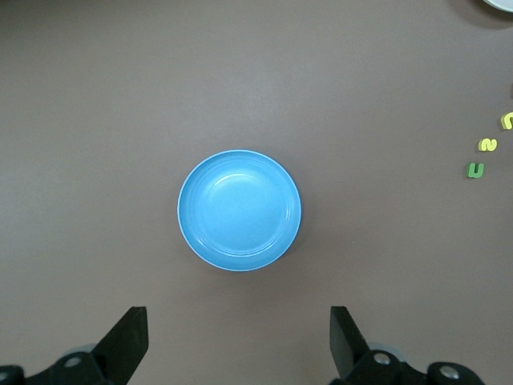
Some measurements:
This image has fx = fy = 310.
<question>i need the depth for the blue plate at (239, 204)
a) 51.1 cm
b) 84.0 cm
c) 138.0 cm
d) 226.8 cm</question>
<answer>a) 51.1 cm</answer>
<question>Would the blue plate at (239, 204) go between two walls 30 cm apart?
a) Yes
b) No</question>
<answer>a) Yes</answer>
